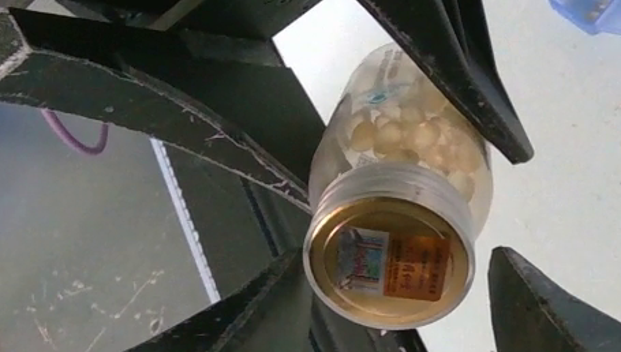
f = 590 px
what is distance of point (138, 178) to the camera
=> Close to 55.0 cm.
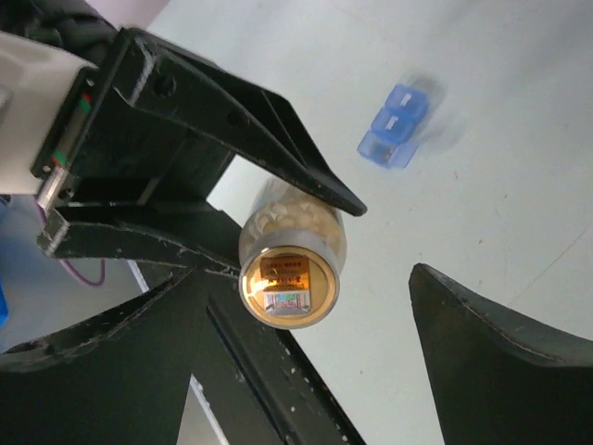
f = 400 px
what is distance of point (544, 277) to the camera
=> Close to 34.5 cm.
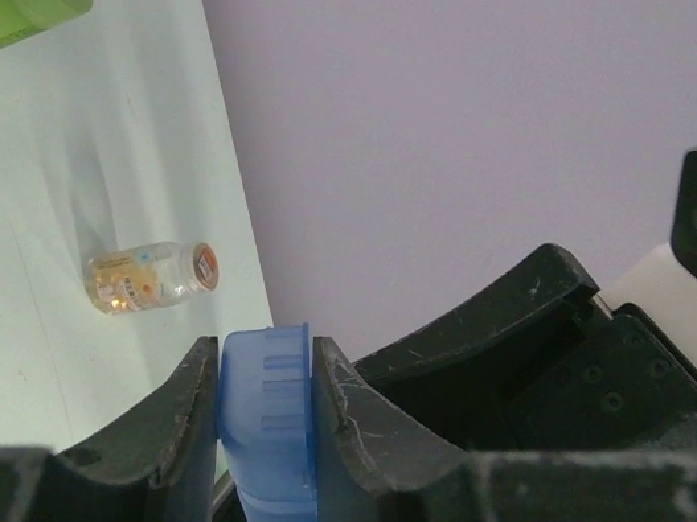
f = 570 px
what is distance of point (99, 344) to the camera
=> Close to 42.7 cm.
